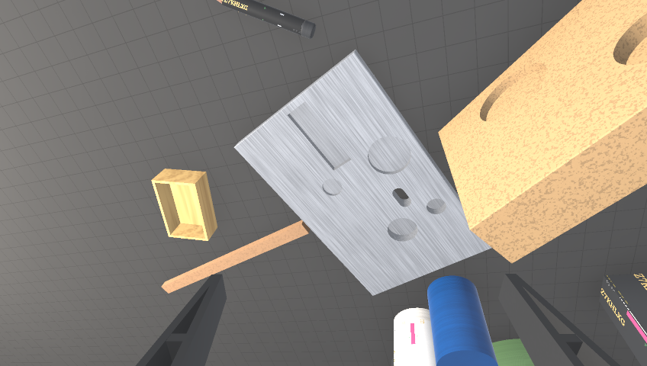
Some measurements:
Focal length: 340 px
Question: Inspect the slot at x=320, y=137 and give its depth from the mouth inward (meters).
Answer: 0.006

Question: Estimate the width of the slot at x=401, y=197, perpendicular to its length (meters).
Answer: 0.011

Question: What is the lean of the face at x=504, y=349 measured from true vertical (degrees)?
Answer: 8

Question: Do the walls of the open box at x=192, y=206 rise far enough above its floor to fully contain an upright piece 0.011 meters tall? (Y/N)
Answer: Y

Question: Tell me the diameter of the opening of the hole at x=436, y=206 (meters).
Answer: 0.016

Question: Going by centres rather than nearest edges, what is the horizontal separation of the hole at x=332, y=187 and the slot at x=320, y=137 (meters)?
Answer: 0.048

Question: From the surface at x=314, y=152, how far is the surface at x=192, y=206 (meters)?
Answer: 0.151

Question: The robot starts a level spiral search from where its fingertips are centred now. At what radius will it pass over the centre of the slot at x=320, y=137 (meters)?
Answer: 0.051

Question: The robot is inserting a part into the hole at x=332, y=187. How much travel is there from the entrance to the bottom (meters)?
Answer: 0.003

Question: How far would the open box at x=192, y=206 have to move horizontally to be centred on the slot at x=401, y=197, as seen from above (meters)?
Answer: 0.209

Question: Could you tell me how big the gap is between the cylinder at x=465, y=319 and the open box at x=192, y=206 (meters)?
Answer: 0.232

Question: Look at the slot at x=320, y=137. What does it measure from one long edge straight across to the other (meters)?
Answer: 0.019

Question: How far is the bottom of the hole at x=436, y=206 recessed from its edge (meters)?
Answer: 0.008

